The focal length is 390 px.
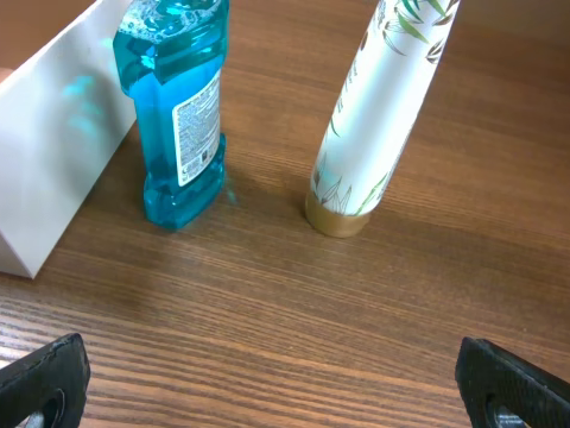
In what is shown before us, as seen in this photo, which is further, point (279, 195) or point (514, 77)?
point (514, 77)

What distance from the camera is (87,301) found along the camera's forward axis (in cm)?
21.5

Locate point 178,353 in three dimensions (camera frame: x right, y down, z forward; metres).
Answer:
(-0.057, 0.075, 0.206)

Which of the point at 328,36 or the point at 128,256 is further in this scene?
the point at 328,36

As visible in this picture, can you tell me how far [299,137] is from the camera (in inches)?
13.09

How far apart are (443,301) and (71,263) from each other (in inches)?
9.19

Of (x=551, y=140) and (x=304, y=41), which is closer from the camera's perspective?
(x=551, y=140)

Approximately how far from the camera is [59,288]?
217 mm

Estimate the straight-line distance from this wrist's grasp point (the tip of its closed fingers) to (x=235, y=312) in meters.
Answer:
0.135

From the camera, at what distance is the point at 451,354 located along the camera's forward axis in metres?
0.229

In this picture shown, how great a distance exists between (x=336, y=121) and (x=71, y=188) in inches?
6.57

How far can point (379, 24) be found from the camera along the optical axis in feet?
0.569

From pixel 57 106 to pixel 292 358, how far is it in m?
0.187

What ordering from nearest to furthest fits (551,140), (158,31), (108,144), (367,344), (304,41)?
(158,31) → (367,344) → (108,144) → (551,140) → (304,41)

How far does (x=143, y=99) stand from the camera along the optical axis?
18.2cm

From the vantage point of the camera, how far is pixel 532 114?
0.417 m

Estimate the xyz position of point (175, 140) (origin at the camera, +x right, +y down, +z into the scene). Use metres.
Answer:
(-0.057, -0.038, 0.200)

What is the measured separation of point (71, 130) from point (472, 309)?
27.2cm

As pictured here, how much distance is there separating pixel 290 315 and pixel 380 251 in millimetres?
82

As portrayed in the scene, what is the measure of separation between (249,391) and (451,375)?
0.382 feet

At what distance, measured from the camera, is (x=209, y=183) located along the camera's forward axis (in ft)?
0.836

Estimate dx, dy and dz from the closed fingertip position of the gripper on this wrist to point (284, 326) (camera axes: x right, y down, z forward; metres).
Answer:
(0.000, 0.031, 0.129)

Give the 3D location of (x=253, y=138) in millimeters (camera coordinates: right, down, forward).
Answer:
(-26, -63, 322)

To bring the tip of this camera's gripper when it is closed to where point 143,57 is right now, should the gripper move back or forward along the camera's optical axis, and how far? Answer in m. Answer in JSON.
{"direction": "forward", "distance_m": 0.072}

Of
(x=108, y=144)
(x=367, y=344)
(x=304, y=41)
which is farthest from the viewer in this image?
(x=304, y=41)

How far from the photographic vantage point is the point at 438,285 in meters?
0.258

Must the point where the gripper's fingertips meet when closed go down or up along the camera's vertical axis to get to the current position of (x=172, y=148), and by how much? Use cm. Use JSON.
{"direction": "up", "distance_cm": 6.9}
